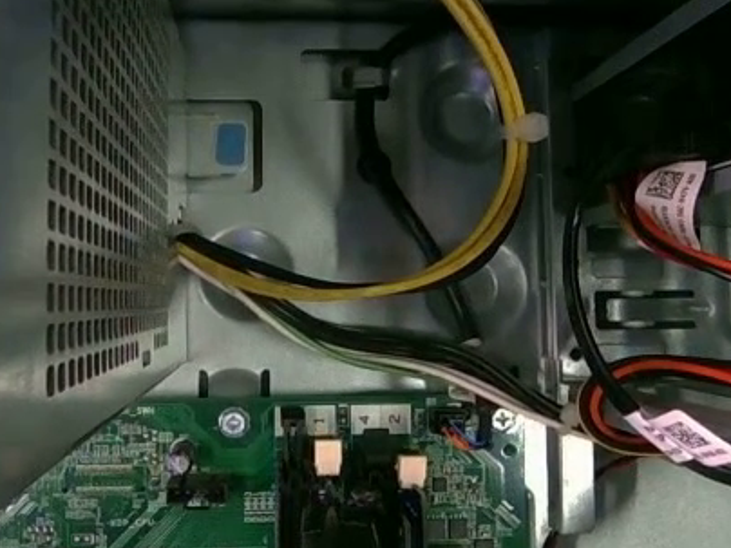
Query: Which one's further back, the spot at pixel 719,431 or the perforated power-supply wall at 80,138?
Result: spot at pixel 719,431
Query: Which one's further back, the spot at pixel 138,386 or the spot at pixel 350,245?
Result: spot at pixel 350,245
Query: Which one's further back, the spot at pixel 438,241 or the spot at pixel 710,107?
Result: spot at pixel 438,241
Query: So how far away from us is the spot at pixel 359,2 in this picture, in inches? Just the number.
Result: 7.8
Query: What's the distance from my viewpoint to the spot at pixel 324,188, in inches? Just the number.
Result: 8.2
Query: how far between the perforated power-supply wall at 80,138 and the spot at pixel 138,386
(in inches) Just the number.
Result: 2.1
